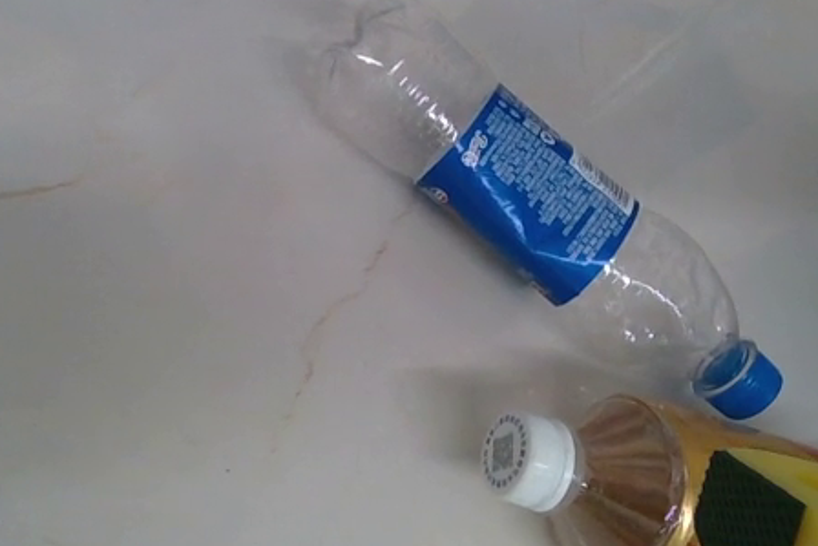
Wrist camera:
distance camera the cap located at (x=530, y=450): The camera is 226 millimetres from the cap located at (x=530, y=450).
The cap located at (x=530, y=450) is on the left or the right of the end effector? Right, judging by the image.
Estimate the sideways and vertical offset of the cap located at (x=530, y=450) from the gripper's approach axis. In the gripper's own frame, pointing the fingers straight at the cap located at (x=530, y=450) calls for a shift of 62 millimetres to the right and 92 millimetres down.
